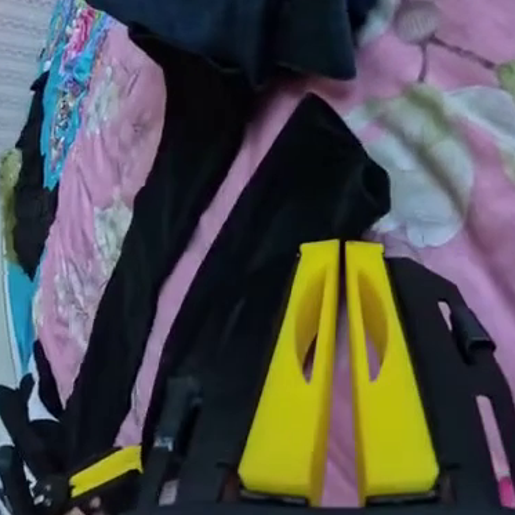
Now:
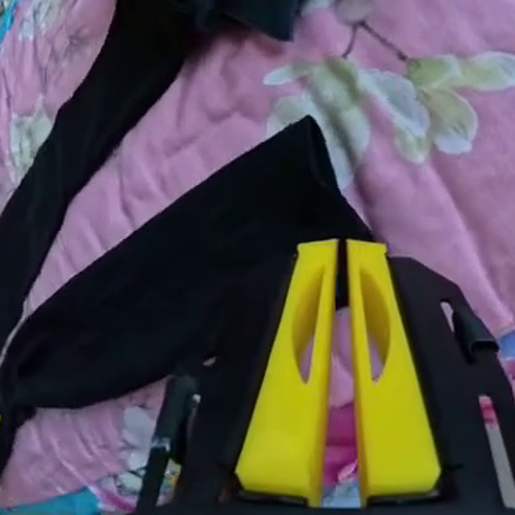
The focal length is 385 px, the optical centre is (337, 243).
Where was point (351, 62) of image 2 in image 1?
[431, 86]
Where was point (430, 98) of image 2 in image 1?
out of view
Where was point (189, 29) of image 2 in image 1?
[244, 91]
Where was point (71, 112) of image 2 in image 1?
[145, 200]
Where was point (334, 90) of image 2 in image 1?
[419, 123]
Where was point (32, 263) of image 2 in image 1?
[133, 354]
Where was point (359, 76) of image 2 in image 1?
[445, 100]
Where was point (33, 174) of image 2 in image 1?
[122, 265]
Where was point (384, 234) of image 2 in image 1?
[512, 282]
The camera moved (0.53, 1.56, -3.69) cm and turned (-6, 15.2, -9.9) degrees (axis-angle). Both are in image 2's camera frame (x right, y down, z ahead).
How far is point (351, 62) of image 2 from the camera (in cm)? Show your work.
Match in image 1: (431, 86)
Lens distortion: too large to triangulate
Depth by eye ≈ 22.5 cm
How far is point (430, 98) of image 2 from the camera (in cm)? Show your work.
Match in image 1: out of view, so can't triangulate
Depth by eye ≈ 20.3 cm
